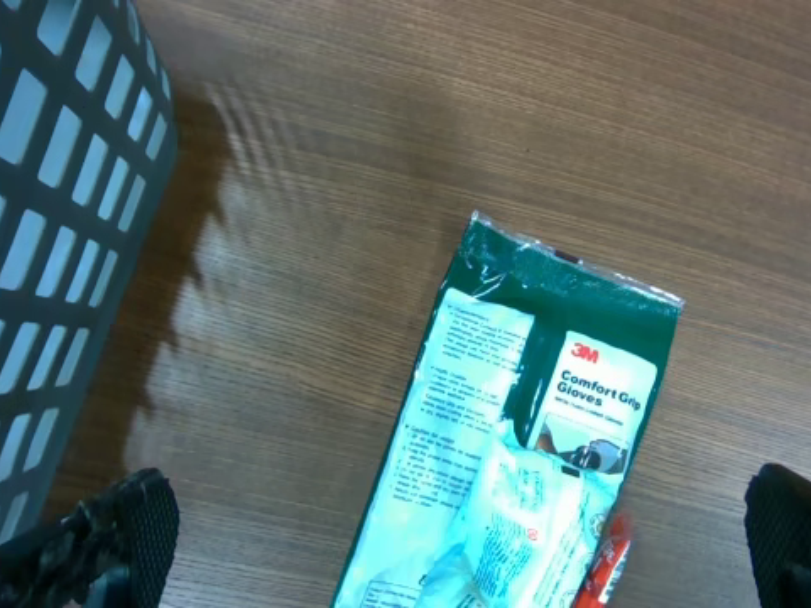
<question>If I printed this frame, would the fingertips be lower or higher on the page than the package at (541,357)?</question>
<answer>Lower.</answer>
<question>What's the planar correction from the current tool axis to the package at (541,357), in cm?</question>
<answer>Right: 4.3 centimetres; down: 8.5 centimetres.</answer>
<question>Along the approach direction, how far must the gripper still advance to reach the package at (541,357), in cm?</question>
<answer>Approx. 18.6 centimetres.</answer>
